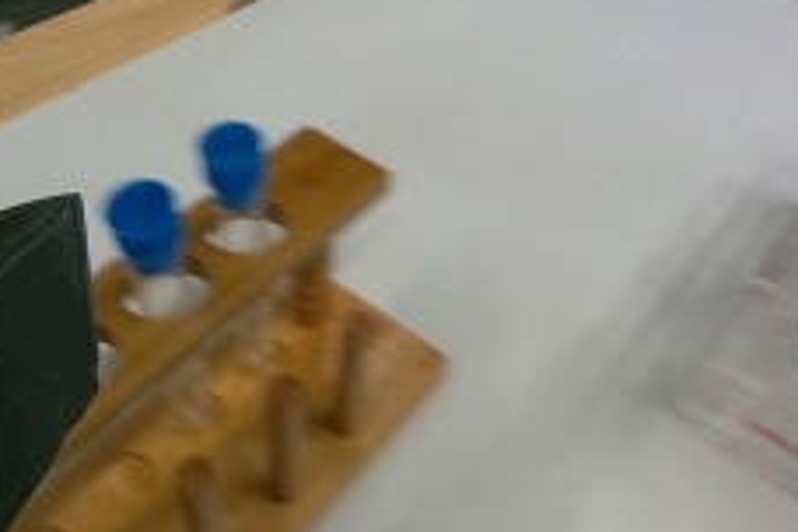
The blue cap at (141, 215) length? Looks like 2.1 centimeters.
What's the grasp width for the blue cap at (141, 215)? Approximately 1.4 centimeters.
Camera distance of the blue cap at (141, 215)? Its depth is about 16.7 centimeters.
